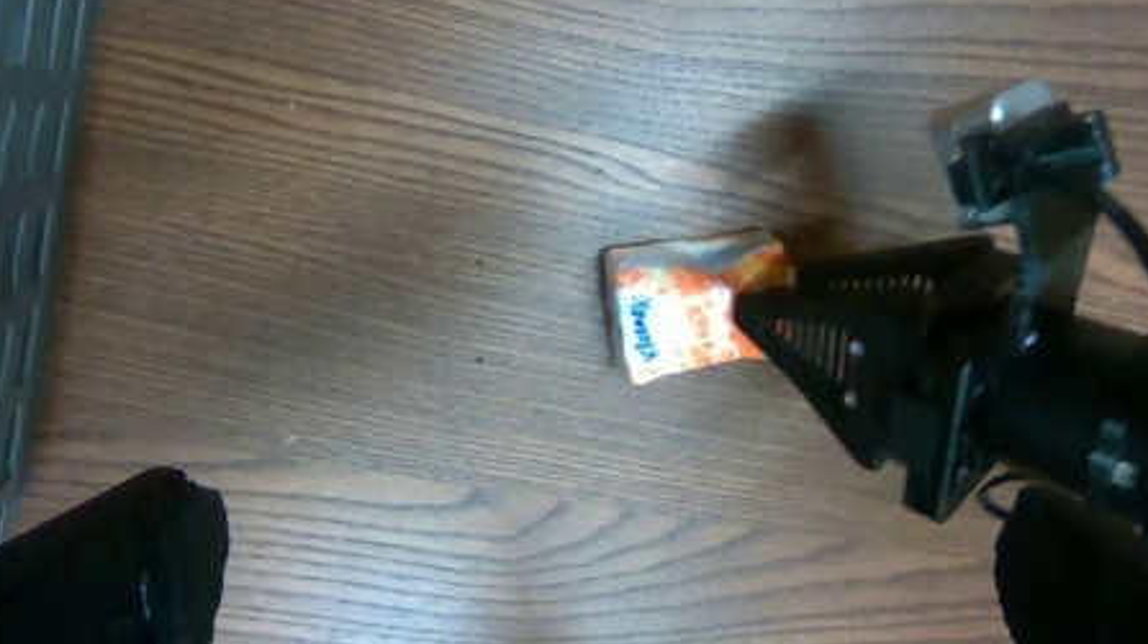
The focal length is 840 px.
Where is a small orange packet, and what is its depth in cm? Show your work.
Location: (676, 278)
Edge pixels: (692, 239), (707, 366)
Apparent span = √((707 − 692)² + (366 − 239)²) = 128 px
Actual span ≈ 5.6 cm
Distance = focal length × actual span ÷ apparent span = 840 × 5.6 ÷ 128 = 36.8 cm
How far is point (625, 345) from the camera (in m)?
0.343
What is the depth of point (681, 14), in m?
0.356
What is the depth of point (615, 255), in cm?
35.9
